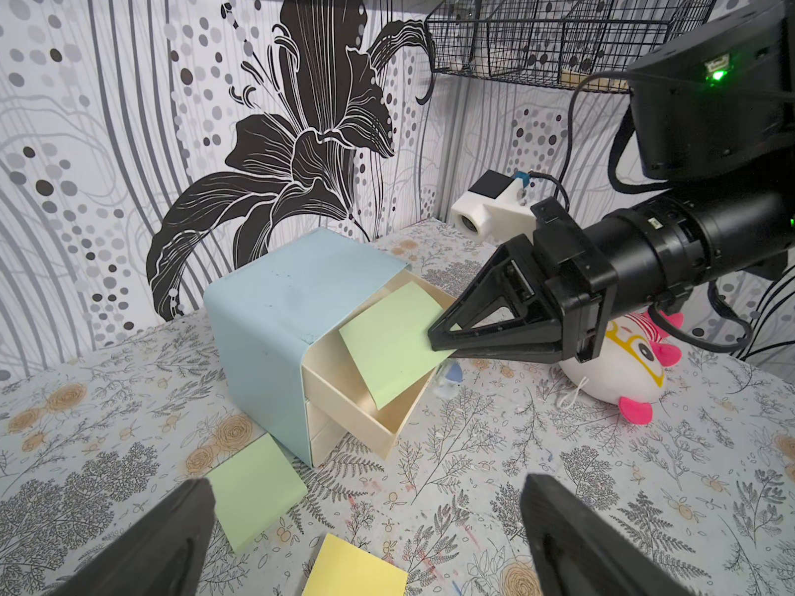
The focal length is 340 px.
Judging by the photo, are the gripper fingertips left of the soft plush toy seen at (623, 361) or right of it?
left

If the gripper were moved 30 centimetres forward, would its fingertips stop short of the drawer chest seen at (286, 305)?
no

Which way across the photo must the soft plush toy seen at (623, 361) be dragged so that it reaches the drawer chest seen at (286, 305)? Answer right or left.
left

